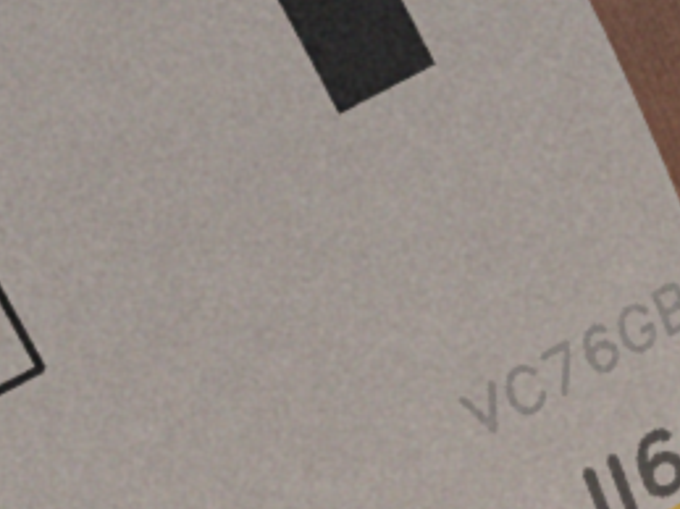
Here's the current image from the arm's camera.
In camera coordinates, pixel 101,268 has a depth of 19 centimetres.
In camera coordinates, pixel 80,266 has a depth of 19 centimetres.
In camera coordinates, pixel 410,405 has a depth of 20 centimetres.
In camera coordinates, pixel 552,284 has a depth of 20 centimetres.
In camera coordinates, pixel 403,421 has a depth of 20 centimetres.
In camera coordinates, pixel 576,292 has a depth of 20 centimetres.
